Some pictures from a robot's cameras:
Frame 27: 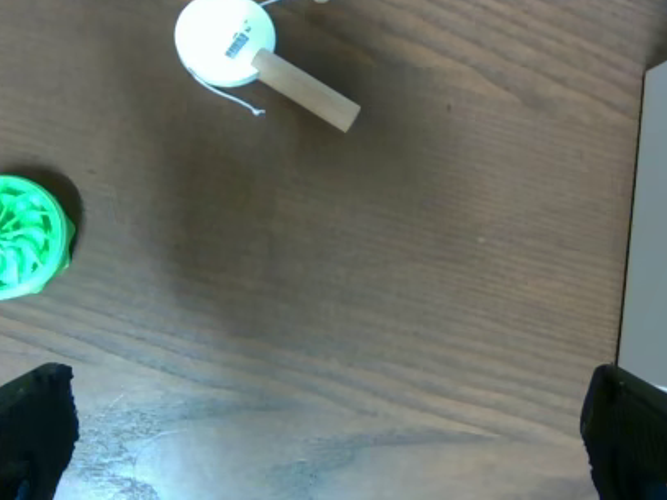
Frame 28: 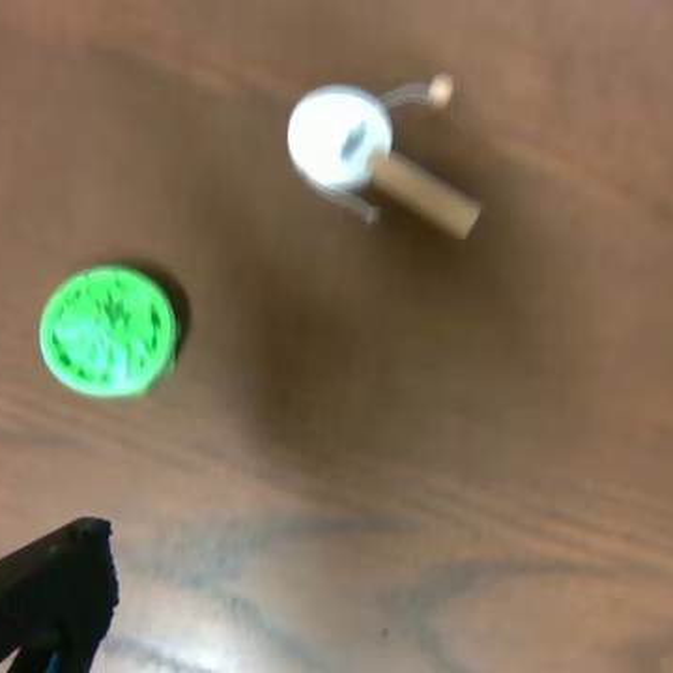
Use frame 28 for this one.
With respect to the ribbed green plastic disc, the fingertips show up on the right side of the frame.
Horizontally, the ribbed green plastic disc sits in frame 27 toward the left.
